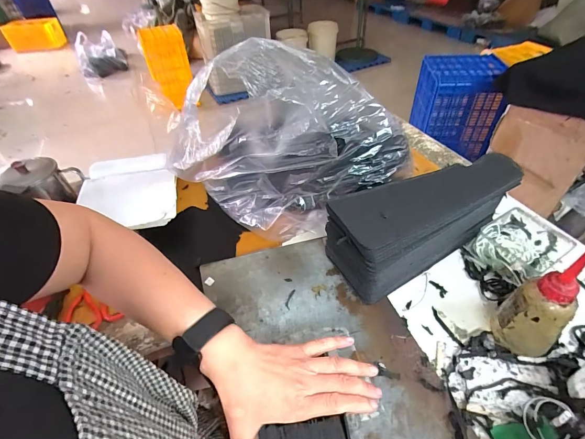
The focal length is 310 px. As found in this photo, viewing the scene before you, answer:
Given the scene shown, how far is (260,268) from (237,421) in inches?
9.13

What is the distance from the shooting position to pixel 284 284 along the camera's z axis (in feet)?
1.555

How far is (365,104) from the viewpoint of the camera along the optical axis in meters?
0.453

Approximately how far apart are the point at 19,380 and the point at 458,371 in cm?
42.2

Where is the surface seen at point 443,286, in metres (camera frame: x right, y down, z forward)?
(0.230, 0.102, 0.468)

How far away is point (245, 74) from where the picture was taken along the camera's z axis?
0.412 metres

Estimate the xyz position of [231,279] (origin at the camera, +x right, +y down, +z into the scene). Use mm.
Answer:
(-96, 94, 485)

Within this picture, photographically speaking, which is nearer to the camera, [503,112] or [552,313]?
[552,313]

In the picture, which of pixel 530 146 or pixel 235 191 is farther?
pixel 530 146

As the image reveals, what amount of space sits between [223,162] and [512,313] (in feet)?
1.694

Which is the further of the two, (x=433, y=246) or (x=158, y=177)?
(x=158, y=177)

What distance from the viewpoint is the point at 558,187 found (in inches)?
52.20

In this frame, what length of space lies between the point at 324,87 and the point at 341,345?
1.173ft

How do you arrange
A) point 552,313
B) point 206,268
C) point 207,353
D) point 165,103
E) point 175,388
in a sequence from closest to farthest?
point 175,388
point 207,353
point 552,313
point 206,268
point 165,103

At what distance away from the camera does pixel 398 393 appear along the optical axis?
369mm

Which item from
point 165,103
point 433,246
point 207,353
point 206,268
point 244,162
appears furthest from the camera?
point 165,103

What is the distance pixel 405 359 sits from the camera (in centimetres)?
39.5

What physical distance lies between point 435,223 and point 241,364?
0.290 m

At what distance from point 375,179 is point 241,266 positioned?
252 millimetres

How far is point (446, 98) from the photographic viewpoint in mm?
1575

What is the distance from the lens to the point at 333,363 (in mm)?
321

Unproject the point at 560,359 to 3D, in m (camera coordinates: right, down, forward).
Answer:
(0.332, 0.174, 0.382)

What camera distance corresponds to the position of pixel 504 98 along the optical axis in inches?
54.79
